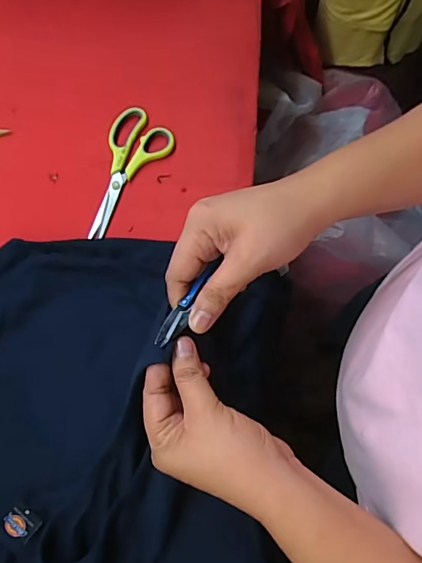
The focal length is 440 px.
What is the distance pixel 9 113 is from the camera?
0.61 m

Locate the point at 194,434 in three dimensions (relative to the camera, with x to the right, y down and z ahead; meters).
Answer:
(-0.011, 0.105, 0.287)

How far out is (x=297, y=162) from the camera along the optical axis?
3.013 ft

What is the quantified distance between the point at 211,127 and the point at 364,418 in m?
0.43

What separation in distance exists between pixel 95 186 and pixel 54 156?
6.8 centimetres

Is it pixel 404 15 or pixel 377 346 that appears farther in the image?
pixel 404 15

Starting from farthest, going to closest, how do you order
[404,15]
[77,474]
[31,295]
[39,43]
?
[404,15]
[39,43]
[31,295]
[77,474]

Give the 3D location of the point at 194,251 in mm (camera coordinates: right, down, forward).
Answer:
(-13, -19, 327)

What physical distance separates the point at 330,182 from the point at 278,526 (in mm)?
237

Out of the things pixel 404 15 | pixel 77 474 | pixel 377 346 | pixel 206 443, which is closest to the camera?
pixel 206 443

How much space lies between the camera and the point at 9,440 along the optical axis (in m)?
0.46

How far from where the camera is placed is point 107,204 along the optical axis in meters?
0.57

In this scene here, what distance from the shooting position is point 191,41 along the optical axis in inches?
25.52

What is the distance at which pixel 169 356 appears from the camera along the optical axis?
314 millimetres

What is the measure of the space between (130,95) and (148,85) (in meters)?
0.03

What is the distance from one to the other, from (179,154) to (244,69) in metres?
0.15

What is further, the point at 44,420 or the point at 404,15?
the point at 404,15

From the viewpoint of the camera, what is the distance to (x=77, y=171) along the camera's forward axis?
59.4 cm

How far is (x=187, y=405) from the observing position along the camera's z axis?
0.30m

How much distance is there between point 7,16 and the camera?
0.66m

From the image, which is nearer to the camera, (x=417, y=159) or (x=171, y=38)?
(x=417, y=159)

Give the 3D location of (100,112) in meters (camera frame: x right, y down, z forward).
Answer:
(-0.149, -0.216, 0.617)

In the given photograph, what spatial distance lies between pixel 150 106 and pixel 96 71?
0.10 meters
